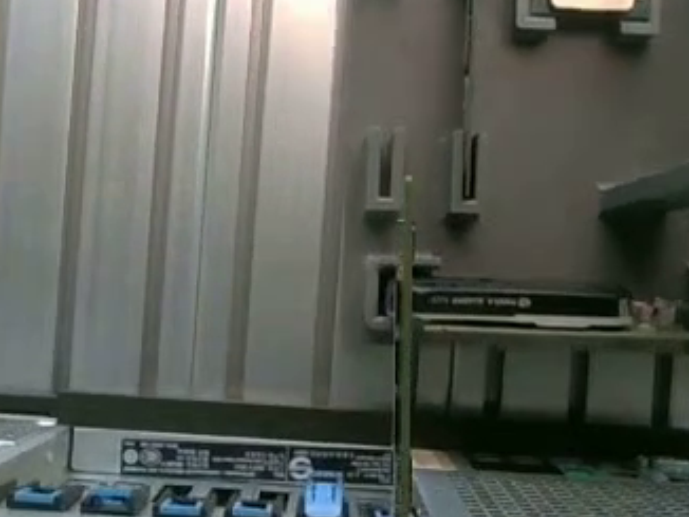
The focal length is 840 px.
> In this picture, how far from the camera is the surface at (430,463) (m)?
0.34 meters
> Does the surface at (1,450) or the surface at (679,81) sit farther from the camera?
the surface at (679,81)
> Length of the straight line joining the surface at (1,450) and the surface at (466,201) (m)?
0.21 meters
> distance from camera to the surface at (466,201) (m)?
0.36 meters
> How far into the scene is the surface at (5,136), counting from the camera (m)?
0.38 meters
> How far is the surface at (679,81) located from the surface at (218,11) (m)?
0.21 meters
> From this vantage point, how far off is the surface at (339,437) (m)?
0.37 meters
